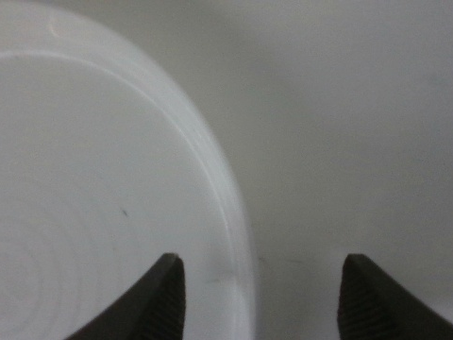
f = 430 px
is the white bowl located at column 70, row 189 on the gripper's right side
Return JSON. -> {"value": false}
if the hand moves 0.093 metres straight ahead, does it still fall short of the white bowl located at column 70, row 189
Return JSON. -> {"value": false}
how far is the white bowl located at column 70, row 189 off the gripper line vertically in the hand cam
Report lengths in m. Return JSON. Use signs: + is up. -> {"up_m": 0.011}
